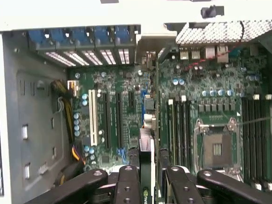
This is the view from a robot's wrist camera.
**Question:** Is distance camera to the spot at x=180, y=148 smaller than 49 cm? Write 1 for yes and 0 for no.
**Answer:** 1

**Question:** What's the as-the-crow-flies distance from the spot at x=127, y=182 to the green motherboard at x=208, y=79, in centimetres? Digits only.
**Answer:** 25.4

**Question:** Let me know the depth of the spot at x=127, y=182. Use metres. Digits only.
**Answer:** 0.092

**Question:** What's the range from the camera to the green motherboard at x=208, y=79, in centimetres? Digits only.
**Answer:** 30.0

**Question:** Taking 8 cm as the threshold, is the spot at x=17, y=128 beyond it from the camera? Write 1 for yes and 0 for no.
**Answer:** 1

